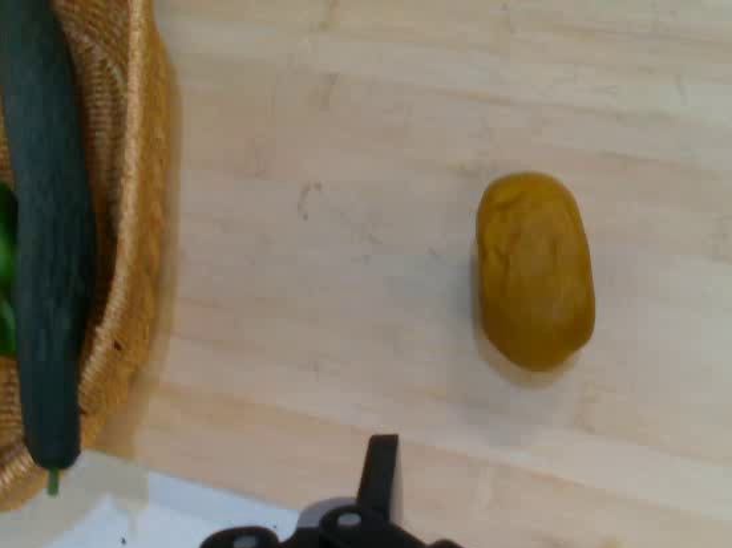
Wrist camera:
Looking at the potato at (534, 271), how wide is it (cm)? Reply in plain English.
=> The physical width of the potato at (534, 271) comes out to 5.1cm.
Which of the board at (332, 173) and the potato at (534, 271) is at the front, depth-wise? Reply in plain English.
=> Between the board at (332, 173) and the potato at (534, 271), the one more in the foreground is the potato.
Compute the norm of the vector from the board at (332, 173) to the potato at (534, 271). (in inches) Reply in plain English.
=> Taking depth into account, the board at (332, 173) and the potato at (534, 271) are 6.3in apart.
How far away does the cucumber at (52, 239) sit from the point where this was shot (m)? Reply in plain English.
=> Measured from the camera, the cucumber at (52, 239) is 0.388m away.
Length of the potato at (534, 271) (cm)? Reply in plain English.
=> A ruler laid along the potato at (534, 271) would read about 9.3cm.
